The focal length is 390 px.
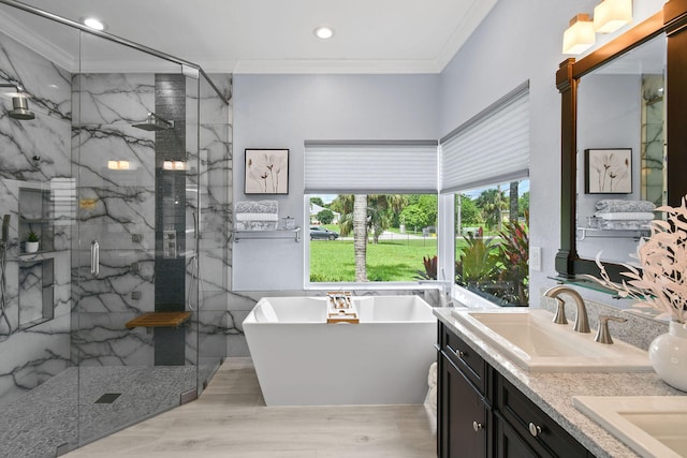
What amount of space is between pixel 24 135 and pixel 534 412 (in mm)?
2721

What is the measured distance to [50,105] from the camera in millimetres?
2271

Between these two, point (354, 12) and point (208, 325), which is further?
point (208, 325)

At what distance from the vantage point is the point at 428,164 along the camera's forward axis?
12.5 feet

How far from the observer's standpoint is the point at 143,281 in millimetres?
2691

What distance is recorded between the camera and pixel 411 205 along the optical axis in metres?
3.88

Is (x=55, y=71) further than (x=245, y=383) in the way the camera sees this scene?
No

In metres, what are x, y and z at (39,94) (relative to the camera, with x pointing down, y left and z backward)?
(-0.76, 1.72, -2.22)

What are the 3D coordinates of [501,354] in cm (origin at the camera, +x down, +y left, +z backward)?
(42, -53, -132)

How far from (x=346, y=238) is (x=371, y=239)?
10.1 inches

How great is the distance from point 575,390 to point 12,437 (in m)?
2.74

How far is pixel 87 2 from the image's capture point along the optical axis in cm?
266

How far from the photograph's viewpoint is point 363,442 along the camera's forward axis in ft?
7.67

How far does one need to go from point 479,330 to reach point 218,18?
9.13ft

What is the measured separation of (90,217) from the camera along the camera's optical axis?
7.95 feet

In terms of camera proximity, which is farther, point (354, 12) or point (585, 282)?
point (354, 12)

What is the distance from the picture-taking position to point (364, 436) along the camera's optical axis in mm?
2406

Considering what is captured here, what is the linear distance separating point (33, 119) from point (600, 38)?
2.88 metres

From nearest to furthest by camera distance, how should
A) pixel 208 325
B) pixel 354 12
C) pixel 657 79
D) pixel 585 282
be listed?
pixel 657 79, pixel 585 282, pixel 354 12, pixel 208 325

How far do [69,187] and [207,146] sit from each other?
1.18 metres

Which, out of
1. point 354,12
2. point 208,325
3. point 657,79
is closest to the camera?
point 657,79

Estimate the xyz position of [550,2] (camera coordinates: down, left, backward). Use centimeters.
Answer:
(-114, -104, -198)

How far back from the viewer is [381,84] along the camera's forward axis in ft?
12.2
